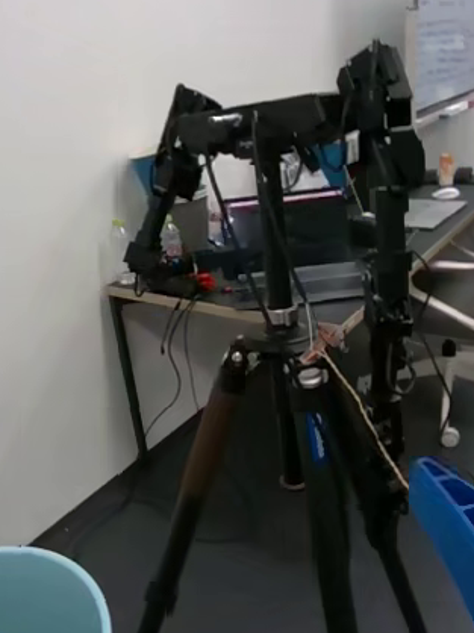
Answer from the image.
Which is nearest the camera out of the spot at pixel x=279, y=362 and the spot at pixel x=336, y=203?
the spot at pixel x=279, y=362
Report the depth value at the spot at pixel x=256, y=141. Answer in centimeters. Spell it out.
sixty-six centimetres
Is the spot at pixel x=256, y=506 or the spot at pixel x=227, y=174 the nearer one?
the spot at pixel x=256, y=506
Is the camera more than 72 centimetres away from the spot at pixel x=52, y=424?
yes
